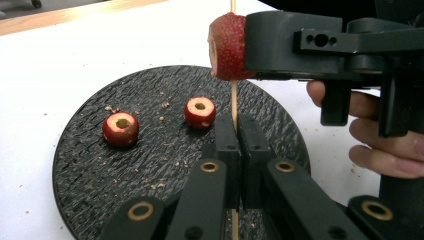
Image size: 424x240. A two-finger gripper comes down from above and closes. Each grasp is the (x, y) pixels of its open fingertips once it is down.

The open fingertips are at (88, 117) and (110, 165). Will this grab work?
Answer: No

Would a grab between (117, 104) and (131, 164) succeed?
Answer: Yes

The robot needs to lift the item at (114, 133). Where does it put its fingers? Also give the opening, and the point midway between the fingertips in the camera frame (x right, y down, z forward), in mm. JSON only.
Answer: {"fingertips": [[87, 134], [151, 129]], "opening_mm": 52, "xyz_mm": [-79, 10, 187]}

